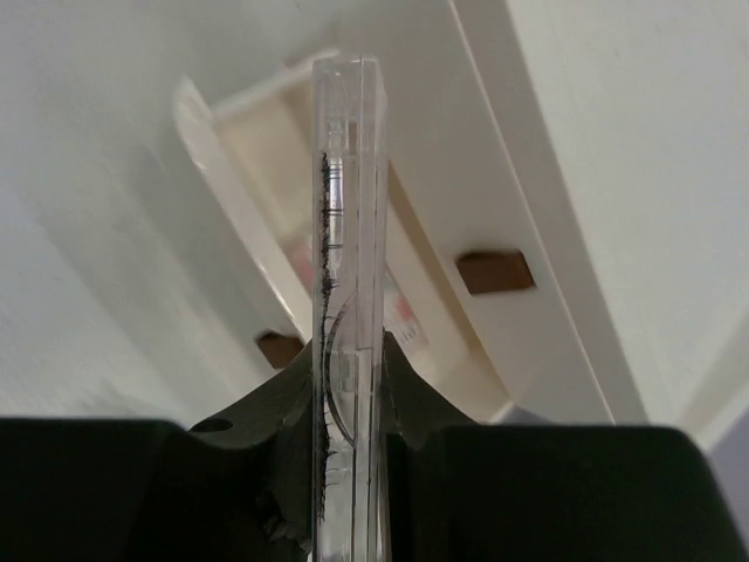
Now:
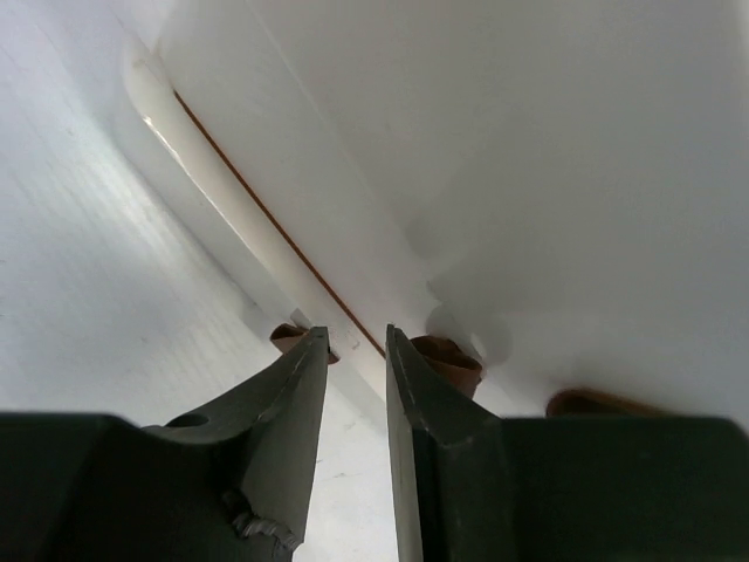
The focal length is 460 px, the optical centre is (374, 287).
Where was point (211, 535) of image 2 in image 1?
on the gripper
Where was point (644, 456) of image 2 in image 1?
on the gripper
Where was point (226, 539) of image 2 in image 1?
on the gripper
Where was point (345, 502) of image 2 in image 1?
hidden
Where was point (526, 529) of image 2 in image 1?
on the gripper
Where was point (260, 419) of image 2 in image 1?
on the gripper
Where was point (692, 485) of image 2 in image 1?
on the gripper
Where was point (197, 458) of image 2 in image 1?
on the gripper
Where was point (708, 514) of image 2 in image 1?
on the gripper
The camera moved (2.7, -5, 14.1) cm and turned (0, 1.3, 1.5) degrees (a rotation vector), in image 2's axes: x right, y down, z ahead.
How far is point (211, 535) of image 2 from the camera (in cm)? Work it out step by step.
In image 1: it moves with the camera, so can't triangulate
Depth by eye ~ 5.7 cm
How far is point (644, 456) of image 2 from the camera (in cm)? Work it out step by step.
In image 1: it moves with the camera, so can't triangulate
Depth by eye ~ 3.2 cm
